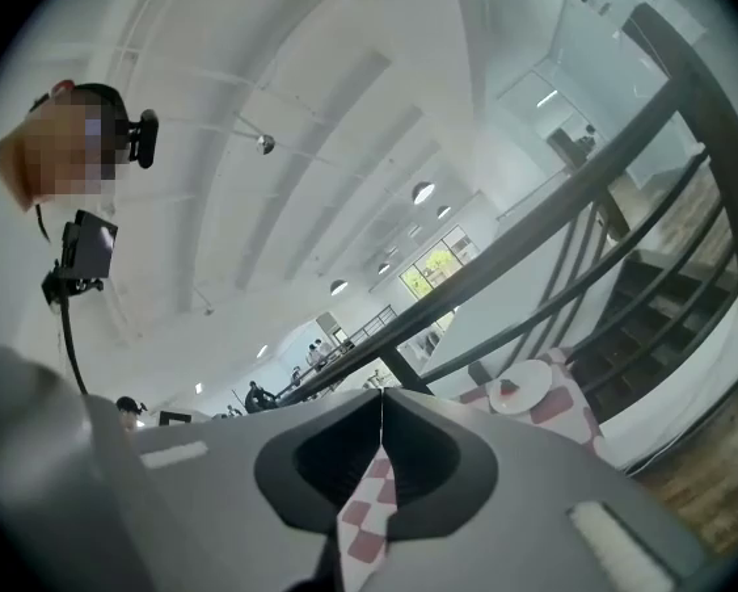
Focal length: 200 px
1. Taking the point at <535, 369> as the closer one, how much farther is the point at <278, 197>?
2.96m.
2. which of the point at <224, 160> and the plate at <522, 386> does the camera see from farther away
The point at <224, 160>.
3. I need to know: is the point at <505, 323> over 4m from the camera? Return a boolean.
False
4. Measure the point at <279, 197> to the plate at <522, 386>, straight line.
4.13m.
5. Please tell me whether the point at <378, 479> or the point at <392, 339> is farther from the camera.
The point at <392, 339>.
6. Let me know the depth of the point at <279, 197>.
3.35m.
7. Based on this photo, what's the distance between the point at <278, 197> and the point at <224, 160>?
1.33m.
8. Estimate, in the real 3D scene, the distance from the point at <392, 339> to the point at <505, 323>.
1.68m.
